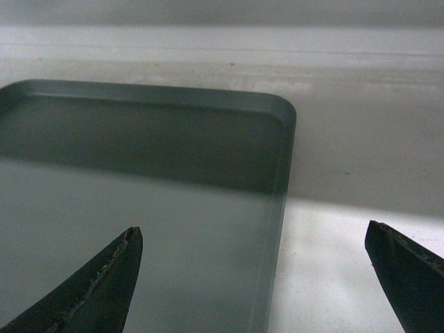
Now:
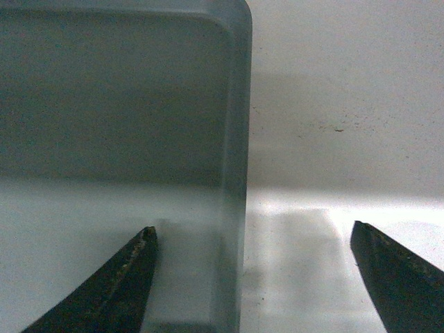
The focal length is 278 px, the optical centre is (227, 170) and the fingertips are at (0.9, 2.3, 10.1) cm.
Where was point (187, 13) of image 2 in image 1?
[258, 111]
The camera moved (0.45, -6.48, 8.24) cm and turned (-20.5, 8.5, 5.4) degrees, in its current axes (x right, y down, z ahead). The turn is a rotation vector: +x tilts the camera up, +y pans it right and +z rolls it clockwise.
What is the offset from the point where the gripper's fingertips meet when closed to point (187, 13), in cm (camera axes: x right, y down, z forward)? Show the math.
Same point in image 1: (258, 111)
Lens distortion: small
With the camera's turn undone = (258, 111) rotated by (20.5, -8.5, -5.4) degrees = (206, -8)
Shift in y = -8 - 13 = -21 px
Pixels from centre = -8 - 170 = -178 px
Depth = (focal length × move down - pixels from centre × move ahead) / shift = (278 × (-6.48) - (-178) × 8.24) / (-21) = (-1801.44 - (-1466.72)) / (-21) = -334.72 / (-21) = 15.9 cm
Right of the camera = (x - centre x) × depth / focal length = (187 - 227) × 15.9 / 278 = -2.3 cm
Down from the camera = (y - centre y) × depth / focal length = (13 - 170) × 15.9 / 278 = -9.0 cm
Offset = (right, down, depth) - fingertips = (-2.3, -9.0, 15.9) - (0.9, 2.3, 10.1) = (-3.2, -11.3, 5.8) cm
Is that point where the fingertips would close? no
